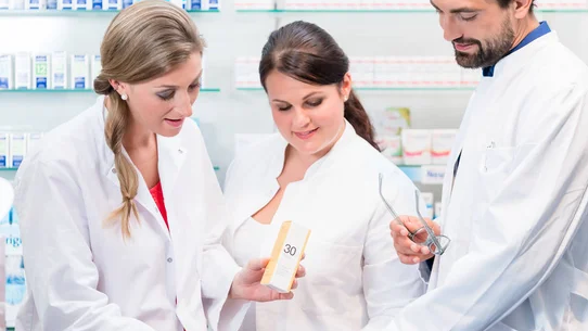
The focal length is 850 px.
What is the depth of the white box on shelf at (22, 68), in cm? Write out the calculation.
Opposite edges: (23, 52), (22, 89)
True size ≈ 18.9 cm
Size in pixels = √((23 - 22)² + (89 - 52)²) = 37 px
Distance = focal length · true size / size in pixels = 850 · 18.9 / 37 = 434.2 cm
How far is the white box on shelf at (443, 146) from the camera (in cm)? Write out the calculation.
Opposite edges: (443, 129), (443, 164)
True size ≈ 17.9 cm
Size in pixels = 164 - 129 = 35 px
Distance = focal length · true size / size in pixels = 850 · 17.9 / 35 = 434.7 cm
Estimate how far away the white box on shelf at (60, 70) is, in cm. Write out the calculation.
Opposite edges: (59, 51), (59, 89)
True size ≈ 19.1 cm
Size in pixels = 89 - 51 = 38 px
Distance = focal length · true size / size in pixels = 850 · 19.1 / 38 = 427.2 cm
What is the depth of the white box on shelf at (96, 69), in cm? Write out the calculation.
Opposite edges: (93, 54), (92, 85)
True size ≈ 15.4 cm
Size in pixels = √((93 - 92)² + (85 - 54)²) = 31 px
Distance = focal length · true size / size in pixels = 850 · 15.4 / 31 = 422.3 cm
